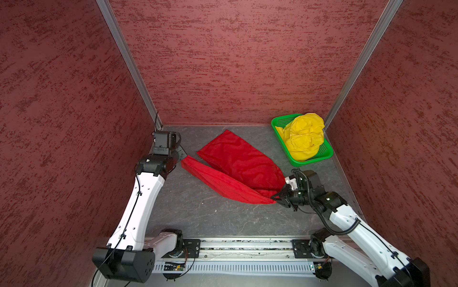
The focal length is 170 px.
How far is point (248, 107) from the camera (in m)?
1.151
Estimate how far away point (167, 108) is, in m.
1.162
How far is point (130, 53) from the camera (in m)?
0.885
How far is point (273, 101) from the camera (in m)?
1.108
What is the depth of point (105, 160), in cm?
75.1
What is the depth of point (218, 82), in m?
1.005
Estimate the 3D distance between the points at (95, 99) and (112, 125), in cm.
13.7
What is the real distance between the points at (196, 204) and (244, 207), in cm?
24.6
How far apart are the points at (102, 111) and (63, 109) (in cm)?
17.2
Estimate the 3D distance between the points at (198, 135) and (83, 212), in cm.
69.7
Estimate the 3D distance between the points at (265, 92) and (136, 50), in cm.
72.5
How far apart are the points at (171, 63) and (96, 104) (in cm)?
41.2
